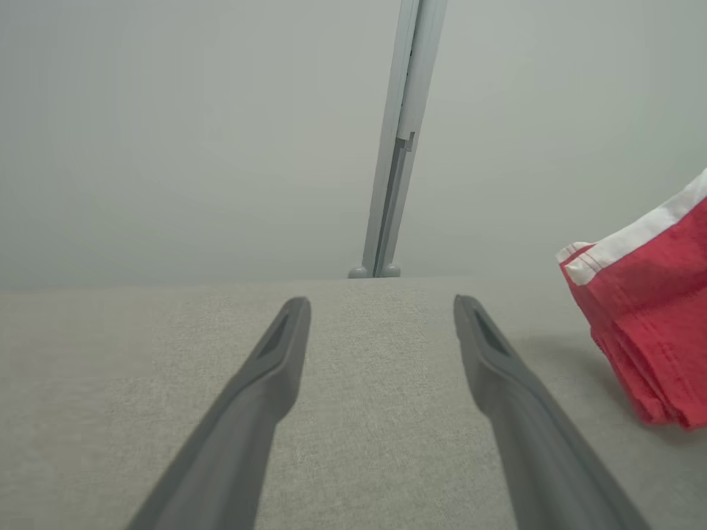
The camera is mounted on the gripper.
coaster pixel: Not found
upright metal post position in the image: (399, 140)
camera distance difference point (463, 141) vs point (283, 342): 60.3 cm
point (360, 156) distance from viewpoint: 63.9 cm
